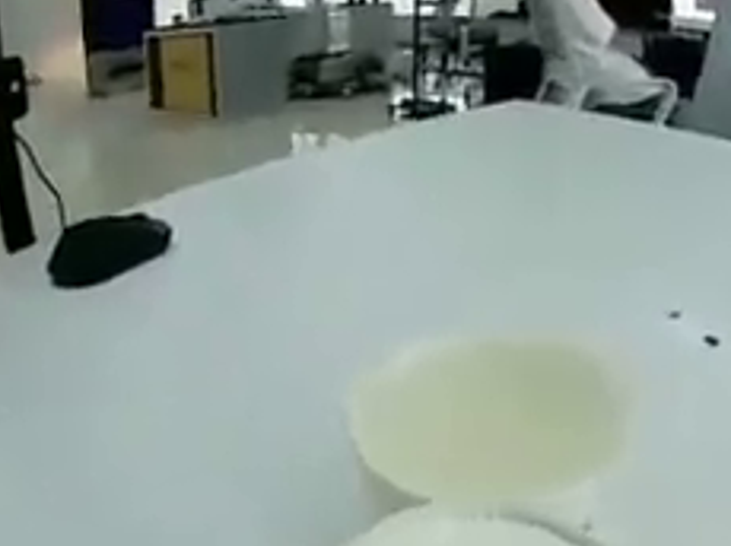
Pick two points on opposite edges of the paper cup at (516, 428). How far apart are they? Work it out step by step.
True span ≈ 6.8 cm
Endpoints: (352, 412), (624, 440)
Span in pixels = √((624 - 352)² + (440 - 412)²) = 273 px
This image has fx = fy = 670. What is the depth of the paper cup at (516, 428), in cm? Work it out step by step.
Distance = focal length × true span / span in pixels = 670 × 6.8 / 273 = 16.7 cm
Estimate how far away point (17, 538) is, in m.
0.22
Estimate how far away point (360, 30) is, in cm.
496.6
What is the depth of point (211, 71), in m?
4.39
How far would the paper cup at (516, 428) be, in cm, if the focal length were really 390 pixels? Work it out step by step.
Distance = focal length × true span / span in pixels = 390 × 6.8 / 273 = 9.7 cm
